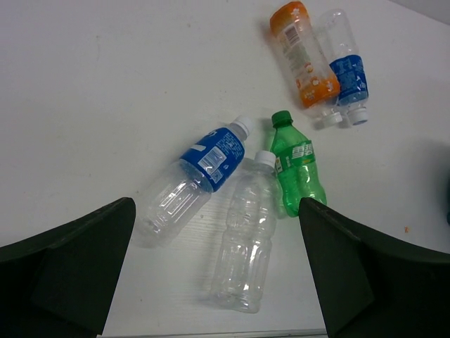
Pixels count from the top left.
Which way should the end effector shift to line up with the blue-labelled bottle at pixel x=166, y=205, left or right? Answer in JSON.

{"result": "left"}

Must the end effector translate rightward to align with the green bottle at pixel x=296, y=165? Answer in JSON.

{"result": true}

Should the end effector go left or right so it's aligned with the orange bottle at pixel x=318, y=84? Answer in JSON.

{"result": "right"}

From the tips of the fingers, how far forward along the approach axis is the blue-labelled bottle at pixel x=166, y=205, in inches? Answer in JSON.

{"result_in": 4.4}

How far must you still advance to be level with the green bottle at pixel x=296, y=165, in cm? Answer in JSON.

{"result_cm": 16.8}

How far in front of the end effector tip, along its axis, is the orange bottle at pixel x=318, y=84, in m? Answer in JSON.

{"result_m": 0.306}

